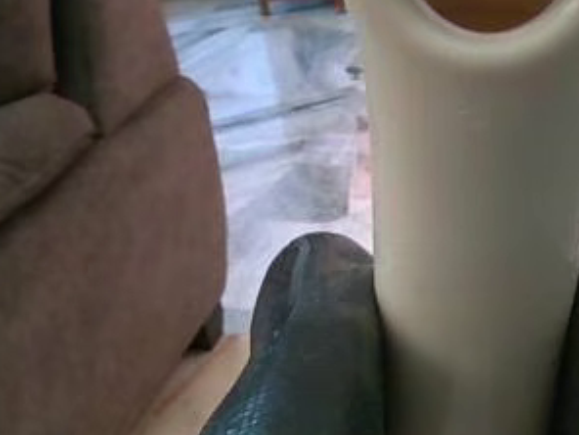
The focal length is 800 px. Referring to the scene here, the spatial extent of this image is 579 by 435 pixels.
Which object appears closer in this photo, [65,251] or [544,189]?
[544,189]

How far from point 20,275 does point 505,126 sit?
86.1cm

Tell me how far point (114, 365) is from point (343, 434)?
3.206 feet

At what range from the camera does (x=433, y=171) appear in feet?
0.218

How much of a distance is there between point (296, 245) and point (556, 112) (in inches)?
2.28

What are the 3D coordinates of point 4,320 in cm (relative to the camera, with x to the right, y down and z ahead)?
(-28.7, 10.5, 85.9)

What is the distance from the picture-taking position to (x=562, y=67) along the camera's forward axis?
0.195 ft

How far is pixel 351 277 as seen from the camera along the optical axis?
0.087m

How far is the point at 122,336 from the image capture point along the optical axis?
101.2 centimetres

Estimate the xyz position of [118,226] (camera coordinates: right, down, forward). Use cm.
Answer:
(-20.0, 1.1, 98.1)

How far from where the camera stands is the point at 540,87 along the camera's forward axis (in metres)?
0.060

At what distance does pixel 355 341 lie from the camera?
7.7 cm

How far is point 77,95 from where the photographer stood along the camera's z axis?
3.195 feet

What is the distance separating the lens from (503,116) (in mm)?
61

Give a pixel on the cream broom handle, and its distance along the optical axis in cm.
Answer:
(484, 161), 6.4 cm

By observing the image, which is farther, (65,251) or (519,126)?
(65,251)
